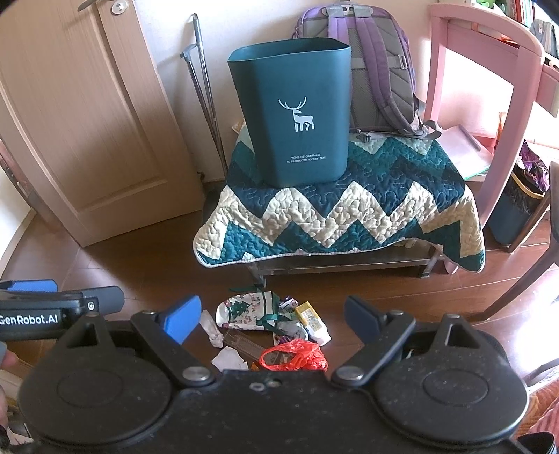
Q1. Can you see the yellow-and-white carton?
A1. Yep.

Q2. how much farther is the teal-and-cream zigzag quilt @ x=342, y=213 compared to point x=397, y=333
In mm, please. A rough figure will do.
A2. Estimated 467 mm.

